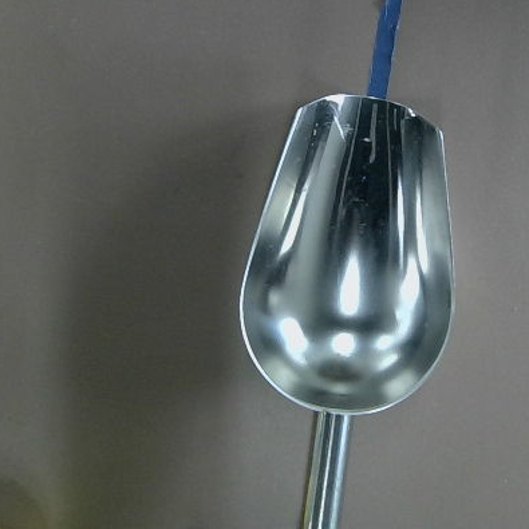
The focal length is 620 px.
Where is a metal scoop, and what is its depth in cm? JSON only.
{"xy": [346, 293], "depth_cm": 28.8}
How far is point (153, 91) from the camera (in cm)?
30.7
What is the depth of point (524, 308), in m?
0.323
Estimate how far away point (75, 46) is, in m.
0.303
